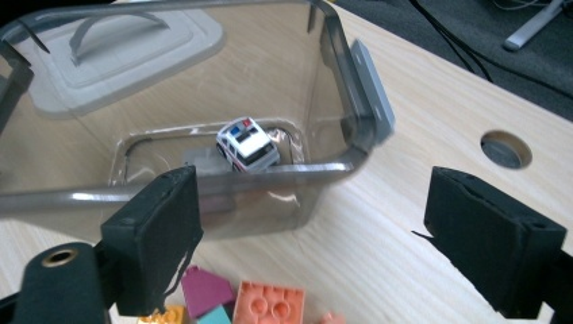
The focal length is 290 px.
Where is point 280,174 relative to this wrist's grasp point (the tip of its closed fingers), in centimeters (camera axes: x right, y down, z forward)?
(-1.1, -0.3, 2.9)

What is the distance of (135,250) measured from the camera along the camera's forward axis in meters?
0.061

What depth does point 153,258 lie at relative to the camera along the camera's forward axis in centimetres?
6.6

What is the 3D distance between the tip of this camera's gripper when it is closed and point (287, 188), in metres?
0.031

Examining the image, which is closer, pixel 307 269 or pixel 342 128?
pixel 342 128

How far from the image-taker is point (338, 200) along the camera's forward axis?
0.894ft

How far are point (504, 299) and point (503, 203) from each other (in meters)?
0.022

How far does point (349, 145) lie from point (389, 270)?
5.57 inches

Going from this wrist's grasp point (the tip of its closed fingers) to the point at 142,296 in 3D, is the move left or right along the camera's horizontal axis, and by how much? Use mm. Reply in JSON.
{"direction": "left", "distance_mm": 40}

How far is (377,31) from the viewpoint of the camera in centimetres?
40.9

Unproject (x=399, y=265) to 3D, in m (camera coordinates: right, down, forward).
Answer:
(0.094, 0.085, 0.242)

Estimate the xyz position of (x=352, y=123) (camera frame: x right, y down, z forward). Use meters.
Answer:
(0.037, -0.022, 0.164)

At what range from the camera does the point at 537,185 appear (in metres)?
0.280

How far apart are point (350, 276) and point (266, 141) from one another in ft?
0.434

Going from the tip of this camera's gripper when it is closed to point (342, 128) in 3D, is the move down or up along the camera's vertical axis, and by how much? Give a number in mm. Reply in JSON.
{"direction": "up", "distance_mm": 29}

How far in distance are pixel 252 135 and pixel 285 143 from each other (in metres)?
0.056

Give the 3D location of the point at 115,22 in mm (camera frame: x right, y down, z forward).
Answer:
(-129, -107, 221)

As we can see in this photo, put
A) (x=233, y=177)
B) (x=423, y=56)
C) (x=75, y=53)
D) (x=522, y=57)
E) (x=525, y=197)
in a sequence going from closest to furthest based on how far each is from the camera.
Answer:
(x=233, y=177) → (x=75, y=53) → (x=525, y=197) → (x=423, y=56) → (x=522, y=57)

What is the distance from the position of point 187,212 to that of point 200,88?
0.243 metres

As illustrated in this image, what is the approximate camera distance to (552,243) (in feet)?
0.197

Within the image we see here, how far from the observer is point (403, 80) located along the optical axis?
35.7 centimetres

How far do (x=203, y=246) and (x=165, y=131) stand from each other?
0.135 metres

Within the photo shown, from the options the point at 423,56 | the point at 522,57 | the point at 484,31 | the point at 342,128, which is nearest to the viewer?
the point at 342,128

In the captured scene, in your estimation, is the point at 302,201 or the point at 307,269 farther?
the point at 307,269

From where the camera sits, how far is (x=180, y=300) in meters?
0.228

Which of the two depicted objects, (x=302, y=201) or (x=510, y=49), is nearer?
(x=302, y=201)

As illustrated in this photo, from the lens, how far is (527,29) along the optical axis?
4.505 feet
